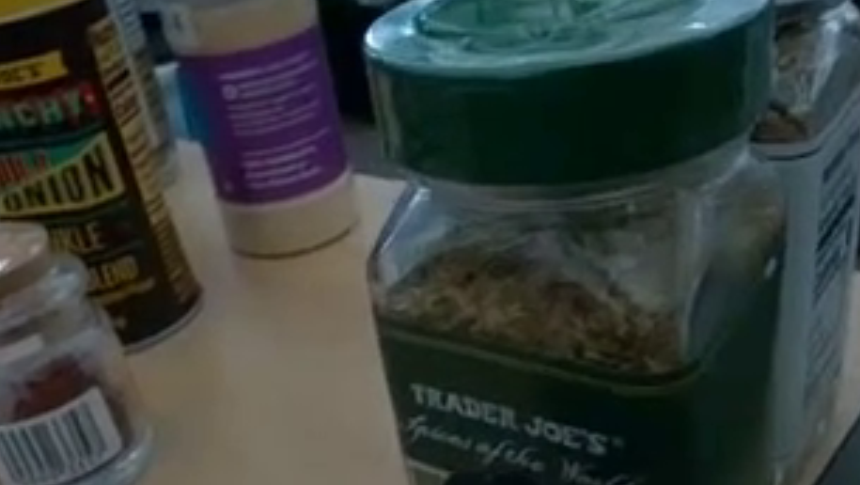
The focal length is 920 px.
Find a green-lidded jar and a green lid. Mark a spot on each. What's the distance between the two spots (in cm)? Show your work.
Green-lidded jar: pixel (579, 246), depth ≈ 10.0 cm
Green lid: pixel (568, 71), depth ≈ 8.9 cm
Offset across the image ≈ 1.6 cm
Depth offset = 10.0 - 8.9 = 1.1 cm
Straight-line distance = sqrt(offset across the image^2 + depth offset^2) = sqrt(1.6^2 + 1.1^2) = 1.9 cm
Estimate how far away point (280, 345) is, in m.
0.257
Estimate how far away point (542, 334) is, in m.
0.102
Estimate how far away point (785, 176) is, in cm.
13.9
